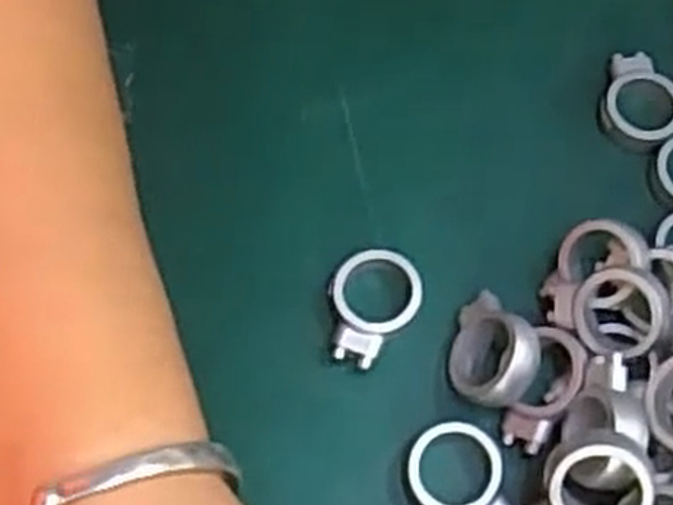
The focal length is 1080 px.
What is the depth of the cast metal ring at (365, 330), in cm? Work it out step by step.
Edge pixels: (367, 248), (367, 371)
Real size ≈ 3.5 cm
Apparent size = 371 − 248 = 123 px
Distance from the camera = focal length × real size ÷ apparent size = 1080 × 3.5 ÷ 123 = 30.7 cm
